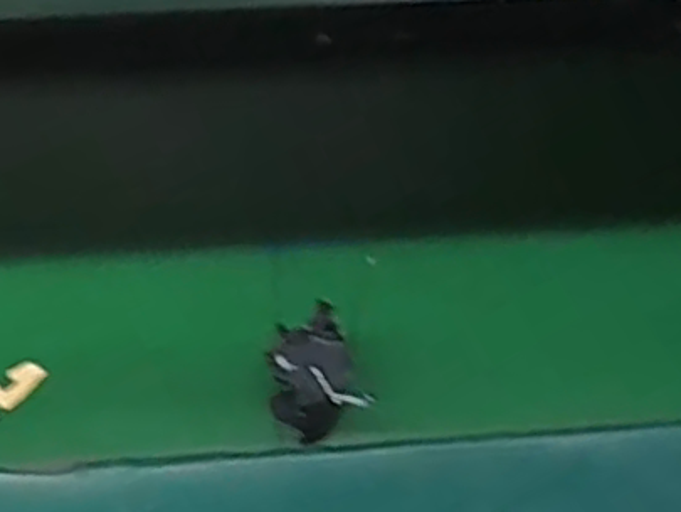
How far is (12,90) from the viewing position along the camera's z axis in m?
0.76

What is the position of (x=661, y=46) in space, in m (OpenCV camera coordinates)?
(0.234, -0.152, 0.673)

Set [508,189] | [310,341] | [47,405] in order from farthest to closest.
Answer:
[508,189] → [47,405] → [310,341]

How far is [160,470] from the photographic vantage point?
0.48 meters

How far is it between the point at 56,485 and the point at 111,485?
28 millimetres

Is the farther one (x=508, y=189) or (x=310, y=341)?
(x=508, y=189)

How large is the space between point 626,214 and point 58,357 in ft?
1.27

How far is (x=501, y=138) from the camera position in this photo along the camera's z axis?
68.6 centimetres

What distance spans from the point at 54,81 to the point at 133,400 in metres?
0.33

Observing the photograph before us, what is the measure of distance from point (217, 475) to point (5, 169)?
410 mm

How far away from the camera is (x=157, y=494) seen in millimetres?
475

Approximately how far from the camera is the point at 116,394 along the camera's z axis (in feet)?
1.81

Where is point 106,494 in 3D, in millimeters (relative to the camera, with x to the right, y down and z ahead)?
(-118, 120, 475)

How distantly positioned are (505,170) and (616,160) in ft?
0.29

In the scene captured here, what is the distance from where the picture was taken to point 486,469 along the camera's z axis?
1.572 ft

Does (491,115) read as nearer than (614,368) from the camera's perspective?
No

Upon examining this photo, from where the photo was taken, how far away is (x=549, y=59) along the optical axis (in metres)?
0.63

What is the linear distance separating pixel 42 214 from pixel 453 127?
355 millimetres

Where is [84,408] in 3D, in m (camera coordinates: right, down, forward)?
(-0.147, 0.087, 0.541)

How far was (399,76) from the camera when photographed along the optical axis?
0.71 meters

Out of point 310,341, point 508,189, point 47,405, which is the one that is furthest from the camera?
point 508,189

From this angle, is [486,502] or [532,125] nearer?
[486,502]

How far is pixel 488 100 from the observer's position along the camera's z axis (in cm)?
68.0
